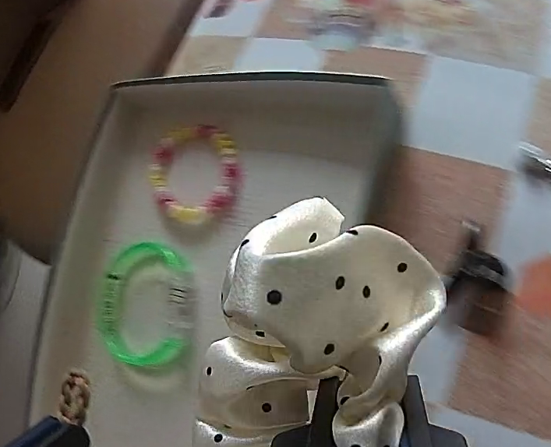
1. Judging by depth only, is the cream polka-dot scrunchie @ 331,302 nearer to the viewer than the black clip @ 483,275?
Yes
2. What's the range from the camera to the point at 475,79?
Around 0.253 meters
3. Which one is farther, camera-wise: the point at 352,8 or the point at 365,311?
The point at 352,8
